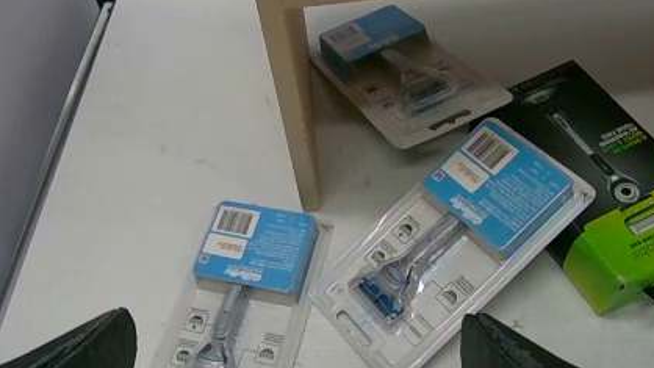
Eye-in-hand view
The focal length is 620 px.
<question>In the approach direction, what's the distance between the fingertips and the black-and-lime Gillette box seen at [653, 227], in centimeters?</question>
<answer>19.7</answer>
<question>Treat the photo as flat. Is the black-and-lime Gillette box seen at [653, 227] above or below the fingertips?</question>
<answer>above</answer>
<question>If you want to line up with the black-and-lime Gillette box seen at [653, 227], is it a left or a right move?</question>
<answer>right</answer>
